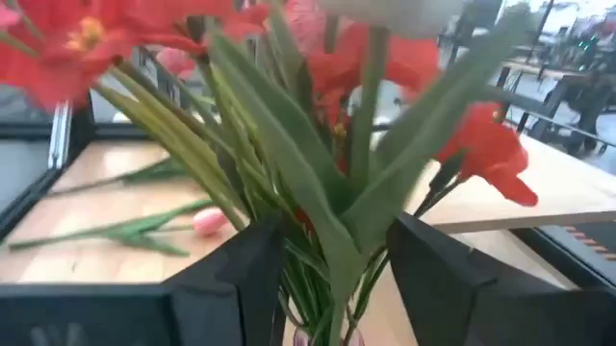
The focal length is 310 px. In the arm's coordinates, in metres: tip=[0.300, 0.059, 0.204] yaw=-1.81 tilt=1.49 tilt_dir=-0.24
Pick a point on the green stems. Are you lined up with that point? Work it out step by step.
Green stems: pixel (331, 208)
Going straight down, the gripper lands at: (337, 223)
Gap right in the image ≈ -0.004 m
Gap up in the image ≈ -0.009 m (measured in the arm's xy plane; from this camera angle, the point appears above the landing spot)
Image right, in the arm's axes = (cos(yaw), sin(yaw)) = (cos(-1.81), sin(-1.81)) = (-0.237, -0.972)
Image up, in the arm's axes = (-sin(yaw), cos(yaw)) = (0.972, -0.237)
Move = gap right · image right + gap up · image up = -0.004 · (-0.237, -0.972) + (-0.009) · (0.972, -0.237) = (-0.008, 0.006) m
Goal = tip + move = (0.300, 0.059) + (-0.008, 0.006) = (0.292, 0.065) m
Length of the move = √((-0.008)² + 0.006²) = 0.010 m
Lined up (within 0.02 m)? 0.010 < 0.02, so yes
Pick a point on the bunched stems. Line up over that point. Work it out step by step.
Bunched stems: pixel (347, 231)
Going straight down, the gripper lands at: (337, 223)
Gap right in the image ≈ 0.003 m
Gap up in the image ≈ -0.011 m
Image right, in the arm's axes = (cos(yaw), sin(yaw)) = (cos(-1.81), sin(-1.81)) = (-0.237, -0.972)
Image up, in the arm's axes = (-sin(yaw), cos(yaw)) = (0.972, -0.237)
Move = gap right · image right + gap up · image up = 0.003 · (-0.237, -0.972) + (-0.011) · (0.972, -0.237) = (-0.011, 0.000) m
Goal = tip + move = (0.300, 0.059) + (-0.011, 0.000) = (0.289, 0.059) m
Length of the move = √((-0.011)² + 0.000²) = 0.011 m
Already lined up (within 0.02 m)? 0.011 < 0.02, so yes
